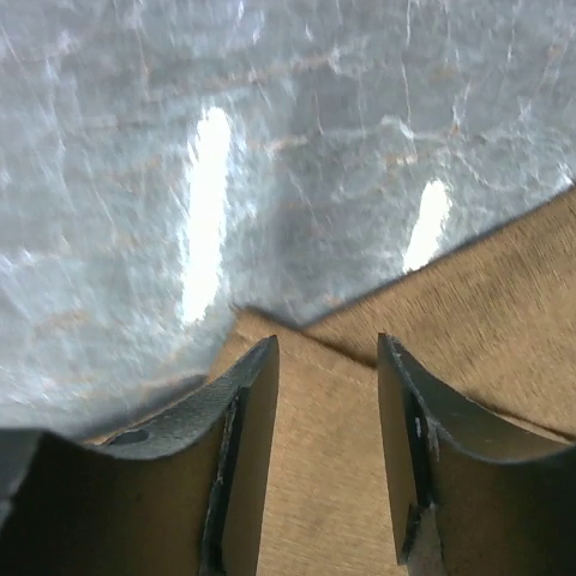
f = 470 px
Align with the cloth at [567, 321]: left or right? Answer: right
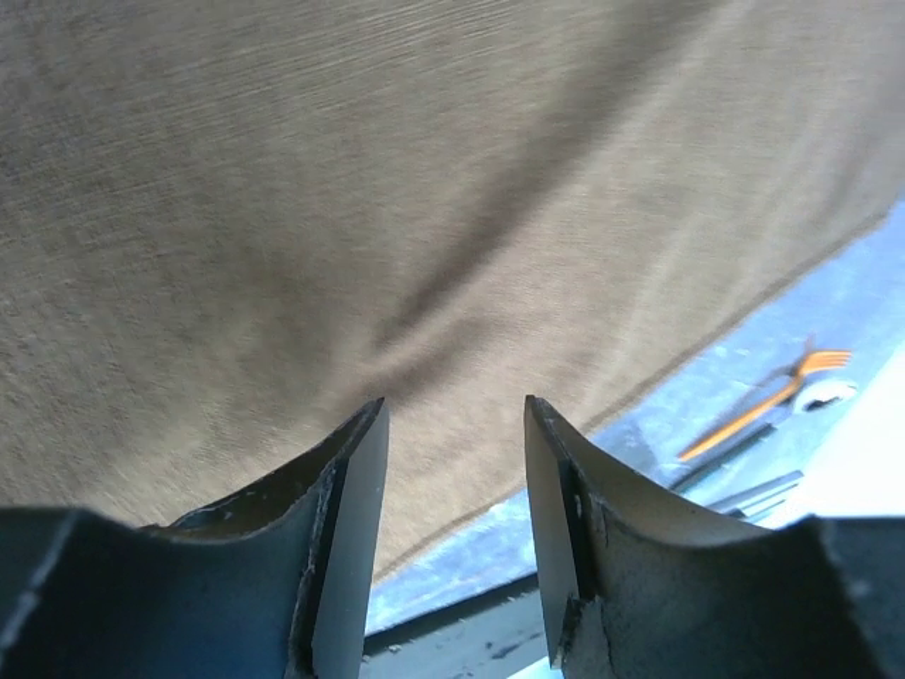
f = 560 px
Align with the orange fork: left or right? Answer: right
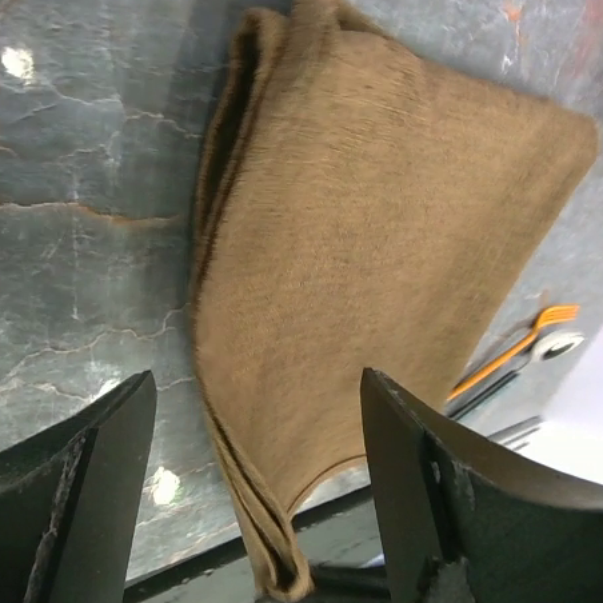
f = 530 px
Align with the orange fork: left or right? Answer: right
